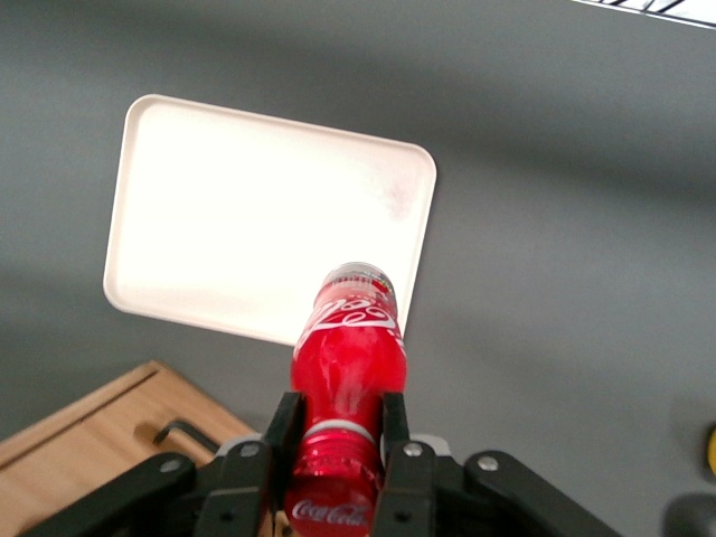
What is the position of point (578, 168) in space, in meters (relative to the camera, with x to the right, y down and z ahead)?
(0.261, -0.122, 0.519)

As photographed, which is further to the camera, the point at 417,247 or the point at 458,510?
the point at 417,247

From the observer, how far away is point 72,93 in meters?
0.52

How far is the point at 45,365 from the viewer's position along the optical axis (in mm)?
548

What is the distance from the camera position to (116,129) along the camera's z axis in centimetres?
51.9

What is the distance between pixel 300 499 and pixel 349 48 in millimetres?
510

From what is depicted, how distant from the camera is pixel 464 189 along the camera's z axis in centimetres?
52.3

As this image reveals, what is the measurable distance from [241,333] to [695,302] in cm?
57.0

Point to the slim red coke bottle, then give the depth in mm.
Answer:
(348,369), 144 mm

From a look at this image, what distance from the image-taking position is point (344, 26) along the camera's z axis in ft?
1.66

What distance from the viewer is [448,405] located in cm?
54.8

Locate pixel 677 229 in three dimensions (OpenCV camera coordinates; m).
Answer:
(0.387, -0.048, 0.525)

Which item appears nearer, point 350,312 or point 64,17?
point 350,312

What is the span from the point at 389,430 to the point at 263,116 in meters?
0.47

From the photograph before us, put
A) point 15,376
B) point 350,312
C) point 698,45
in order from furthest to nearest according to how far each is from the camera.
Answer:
1. point 15,376
2. point 698,45
3. point 350,312

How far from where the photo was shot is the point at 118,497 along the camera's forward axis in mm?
91

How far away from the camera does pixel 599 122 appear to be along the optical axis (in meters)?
0.51

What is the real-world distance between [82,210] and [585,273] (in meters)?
0.63
